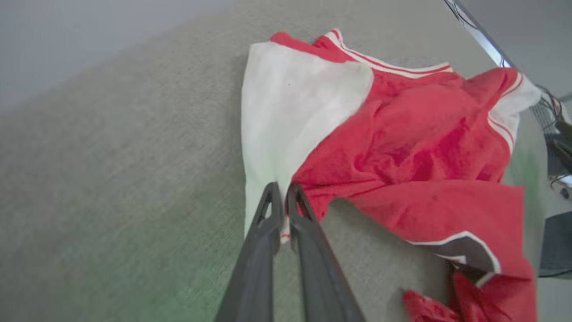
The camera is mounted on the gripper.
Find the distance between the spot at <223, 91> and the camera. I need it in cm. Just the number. 17.2
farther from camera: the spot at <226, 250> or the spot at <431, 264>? spot at <431, 264>
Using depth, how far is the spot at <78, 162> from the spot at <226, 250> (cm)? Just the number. 10.3
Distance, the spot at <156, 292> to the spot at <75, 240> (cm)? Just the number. 5.2
